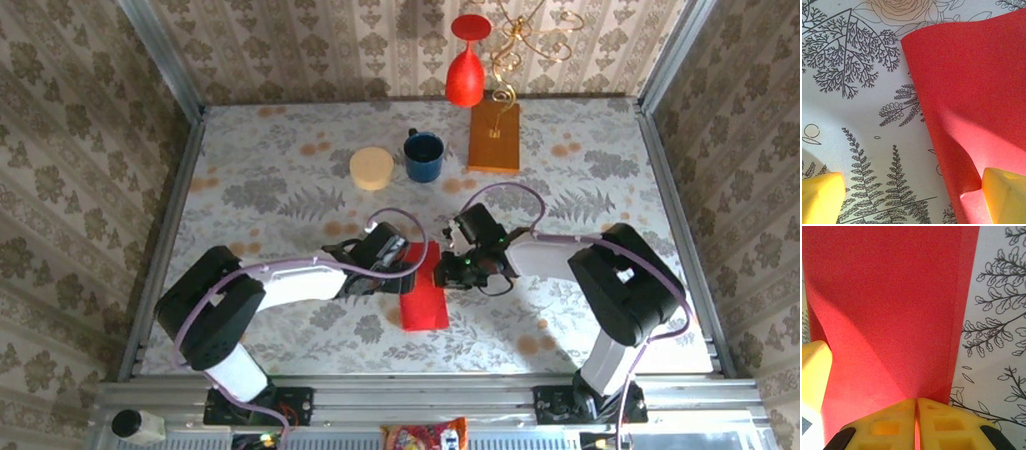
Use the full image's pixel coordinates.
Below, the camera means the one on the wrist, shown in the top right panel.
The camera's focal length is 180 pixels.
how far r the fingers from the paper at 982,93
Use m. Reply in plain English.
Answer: About 0.061 meters.
